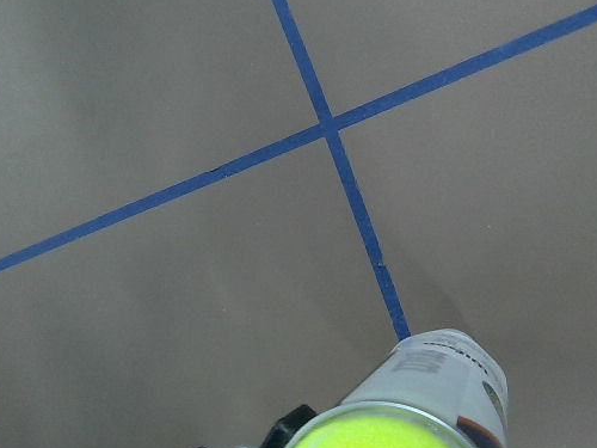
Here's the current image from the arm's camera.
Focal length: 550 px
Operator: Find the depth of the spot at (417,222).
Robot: 14.8 in
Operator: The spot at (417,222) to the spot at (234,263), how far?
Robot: 5.5 in
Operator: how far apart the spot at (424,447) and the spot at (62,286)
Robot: 15.6 in
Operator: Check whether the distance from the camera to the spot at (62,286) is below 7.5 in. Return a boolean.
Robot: False
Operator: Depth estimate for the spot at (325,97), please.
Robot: 15.3 in
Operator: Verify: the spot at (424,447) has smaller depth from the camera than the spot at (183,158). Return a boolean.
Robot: True
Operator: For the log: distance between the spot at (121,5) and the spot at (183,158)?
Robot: 5.1 in
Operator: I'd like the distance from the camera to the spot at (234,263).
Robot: 16.5 in
